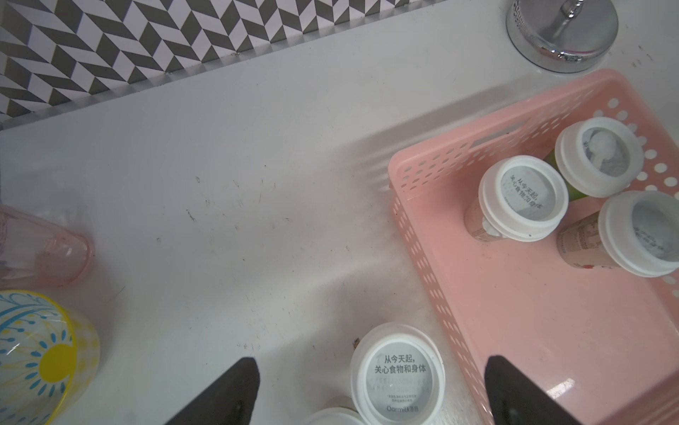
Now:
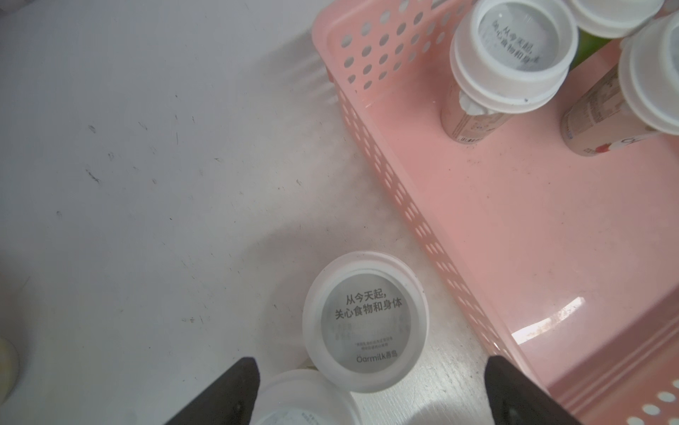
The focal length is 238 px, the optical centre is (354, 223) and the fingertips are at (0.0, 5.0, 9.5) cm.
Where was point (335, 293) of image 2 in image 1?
[378, 353]
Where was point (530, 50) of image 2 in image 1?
[535, 197]
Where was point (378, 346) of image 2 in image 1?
[405, 401]
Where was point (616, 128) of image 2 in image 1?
[597, 257]
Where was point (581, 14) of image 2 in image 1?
[572, 178]
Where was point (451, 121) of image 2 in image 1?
[472, 225]
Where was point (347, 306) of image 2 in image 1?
[385, 364]
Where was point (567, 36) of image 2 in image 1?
[561, 199]
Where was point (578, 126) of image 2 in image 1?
[570, 246]
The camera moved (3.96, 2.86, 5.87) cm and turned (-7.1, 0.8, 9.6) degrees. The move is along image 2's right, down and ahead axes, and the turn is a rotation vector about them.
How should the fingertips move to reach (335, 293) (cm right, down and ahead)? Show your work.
Same point in image 1: (378, 353)
Lens distortion: small
With the camera's turn undone = (378, 353) rotated by (7.1, -0.8, -9.6) degrees = (391, 312)
Parallax in x = 391 − 335 = 56 px
Pixels from centre = 391 − 354 = 37 px
Depth = (focal length × move right − pixels from centre × move ahead) ÷ parallax = (238 × 3.96 − 37 × 5.87) ÷ 56 = (942.48 − 217.19) ÷ 56 = 725.29 ÷ 56 = 13.0 cm
Right of the camera ≈ -1.0 cm
Down from the camera ≈ 3.6 cm
Offset = (right, down, depth) − fingertips = (-1.0, 3.6, 13.0) − (0.0, 5.0, 9.5) = (-1.0, -1.4, 3.5) cm
Would closing now pinch that exact spot? no
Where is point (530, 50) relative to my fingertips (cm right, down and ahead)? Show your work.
Same point in image 1: (535, 197)
Lens distortion: small, but non-square pixels can throw off triangulation
Estimated depth ≈ 14.6 cm
Right of the camera ≈ 10.8 cm
Down from the camera ≈ -10.0 cm
Offset = (right, down, depth) − fingertips = (10.8, -10.0, 14.6) − (0.0, 5.0, 9.5) = (10.8, -15.0, 5.1) cm
Would closing now pinch that exact spot? no
